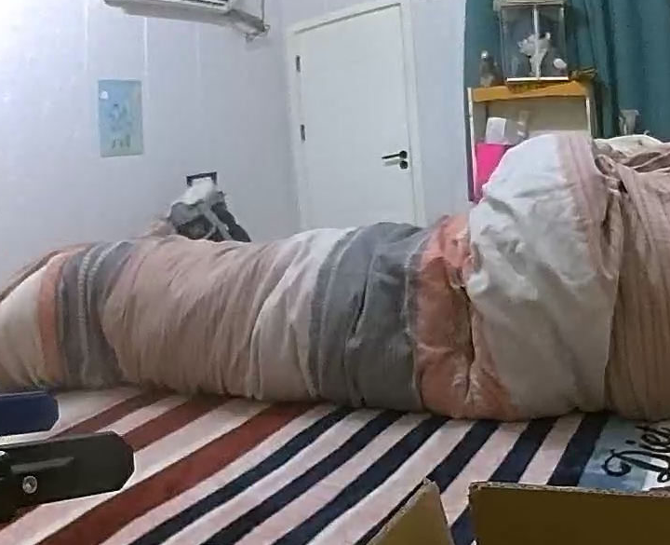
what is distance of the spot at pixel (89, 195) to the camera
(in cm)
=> 271 cm
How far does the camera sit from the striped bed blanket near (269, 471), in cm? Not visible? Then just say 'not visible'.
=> 65 cm
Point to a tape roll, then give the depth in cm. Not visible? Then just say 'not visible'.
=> not visible
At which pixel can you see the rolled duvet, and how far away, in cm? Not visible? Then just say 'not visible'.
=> (456, 315), 71 cm
